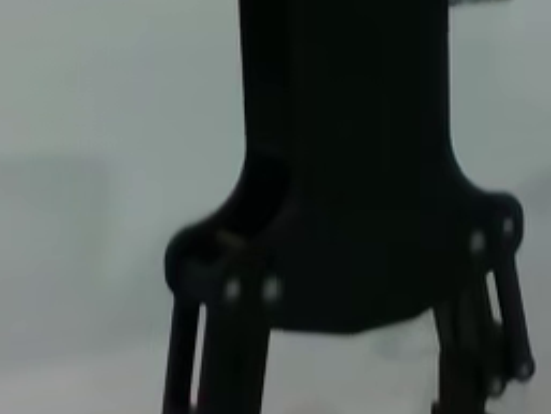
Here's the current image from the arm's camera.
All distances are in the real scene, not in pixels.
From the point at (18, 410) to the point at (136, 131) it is 15.6 centimetres.
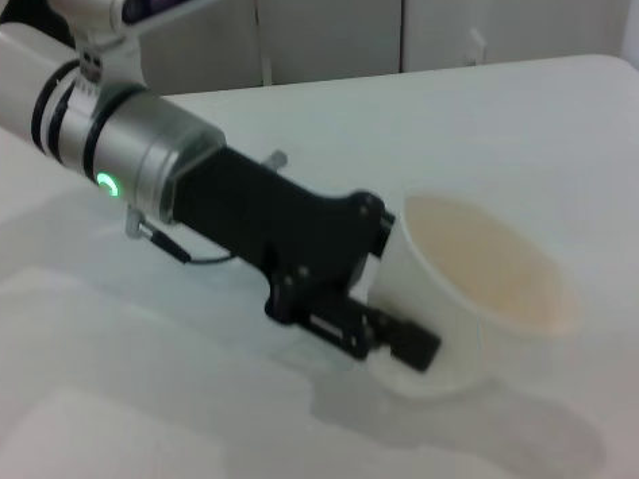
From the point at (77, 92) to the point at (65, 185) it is 25.1 centimetres.
